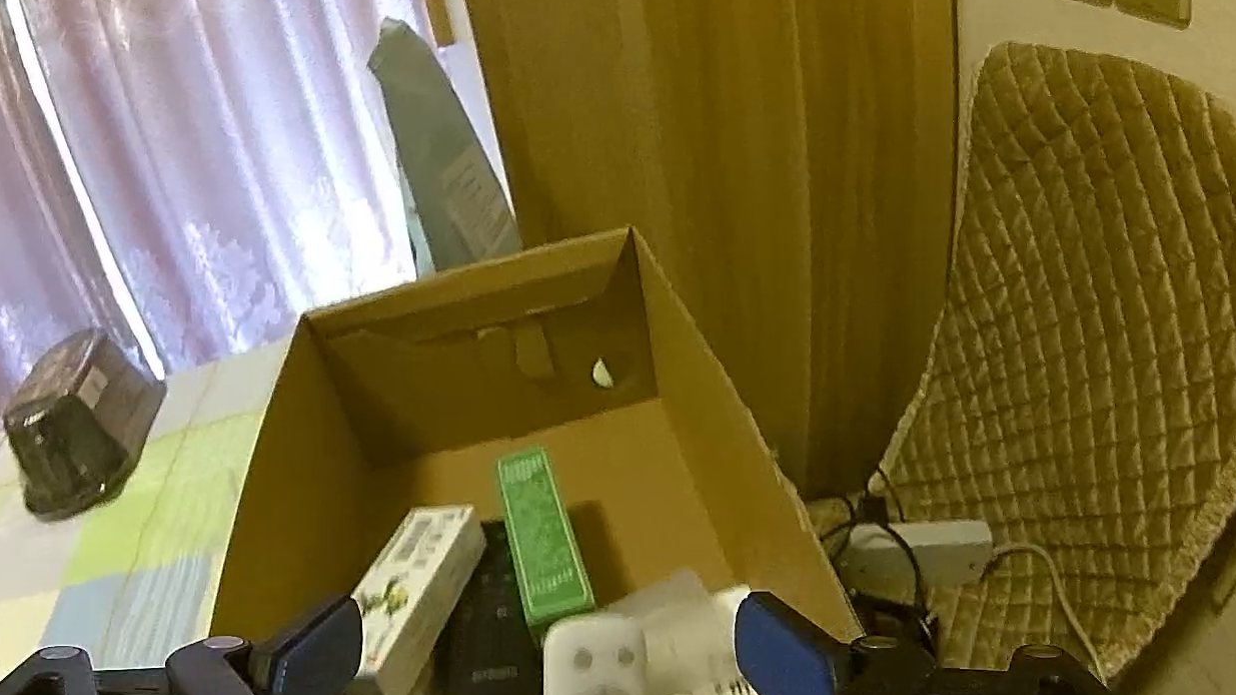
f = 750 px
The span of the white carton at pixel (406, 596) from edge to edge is 0.05 metres.
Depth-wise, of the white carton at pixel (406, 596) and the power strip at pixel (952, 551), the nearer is the white carton.
